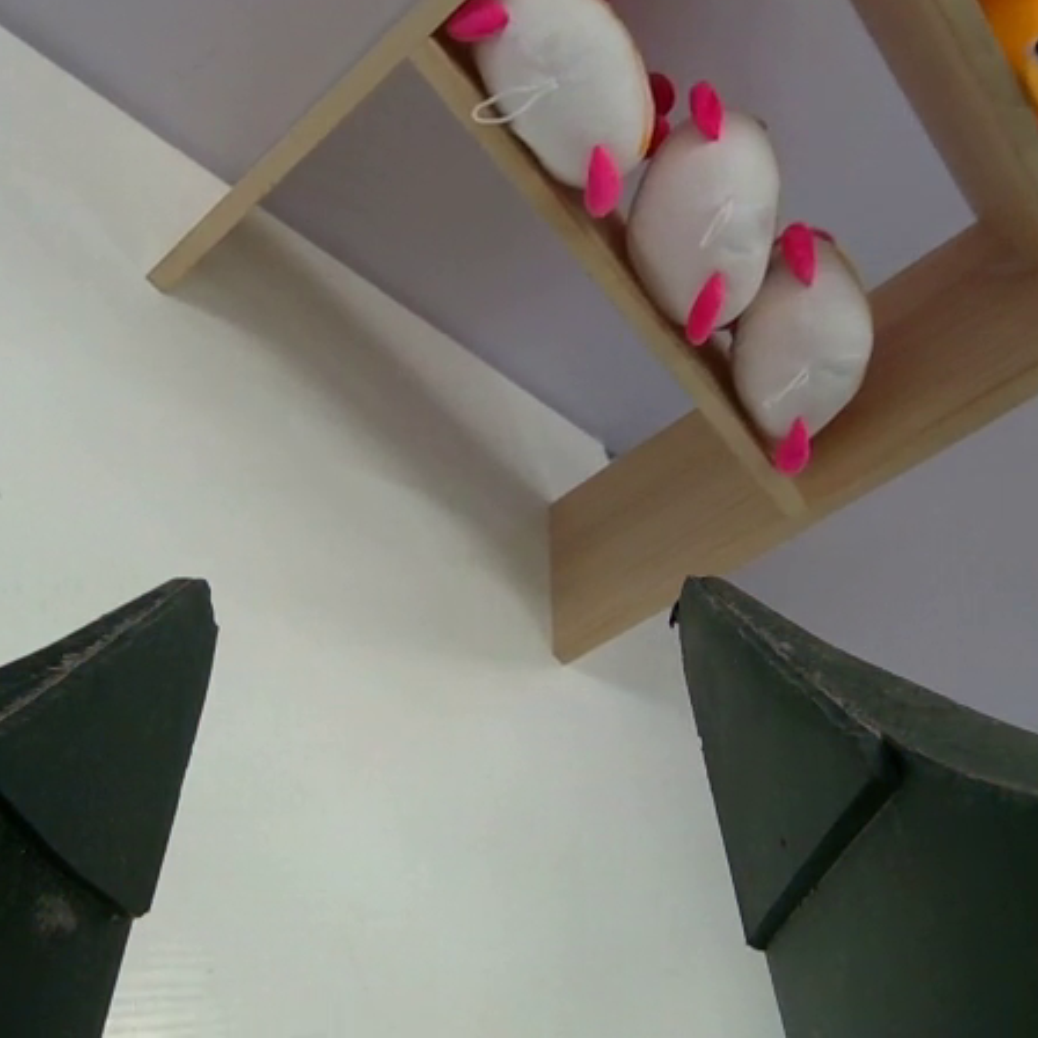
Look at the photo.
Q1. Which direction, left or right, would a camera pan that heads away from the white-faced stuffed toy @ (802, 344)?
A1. left

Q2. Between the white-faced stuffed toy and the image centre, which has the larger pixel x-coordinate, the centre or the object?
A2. the object

